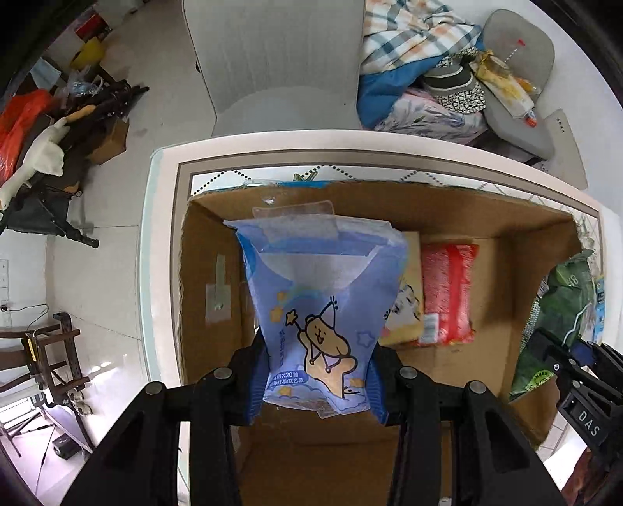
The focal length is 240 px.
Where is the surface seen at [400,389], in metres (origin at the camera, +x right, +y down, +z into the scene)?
(0.030, 0.043, 0.070)

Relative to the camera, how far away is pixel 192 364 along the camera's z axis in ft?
0.427

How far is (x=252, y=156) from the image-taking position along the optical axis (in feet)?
0.758

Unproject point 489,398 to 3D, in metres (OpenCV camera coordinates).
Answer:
(0.059, 0.044, 0.053)

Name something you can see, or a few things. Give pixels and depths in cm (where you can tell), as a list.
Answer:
- red pack (448, 292): 18.9 cm
- grey chair (280, 66): 42.7 cm
- green pack (561, 311)
- blue tissue pack (319, 296): 8.8 cm
- open cardboard box (460, 210): 14.7 cm

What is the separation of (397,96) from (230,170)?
616mm

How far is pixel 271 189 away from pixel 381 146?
16.6cm

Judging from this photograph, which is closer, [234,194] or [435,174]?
[234,194]

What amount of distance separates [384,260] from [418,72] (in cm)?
70.0

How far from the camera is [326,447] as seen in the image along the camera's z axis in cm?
20.9

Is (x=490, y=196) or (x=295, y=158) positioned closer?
(x=490, y=196)

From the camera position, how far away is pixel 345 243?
3.31 inches

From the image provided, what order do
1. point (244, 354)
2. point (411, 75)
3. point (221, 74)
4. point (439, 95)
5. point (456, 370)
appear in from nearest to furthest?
point (244, 354) < point (456, 370) < point (221, 74) < point (411, 75) < point (439, 95)

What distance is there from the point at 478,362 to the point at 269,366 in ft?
0.837

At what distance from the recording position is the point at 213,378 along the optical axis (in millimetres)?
70

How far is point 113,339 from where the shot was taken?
37.43 inches

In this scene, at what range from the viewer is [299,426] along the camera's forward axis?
0.705 ft

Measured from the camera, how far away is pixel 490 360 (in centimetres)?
21.2
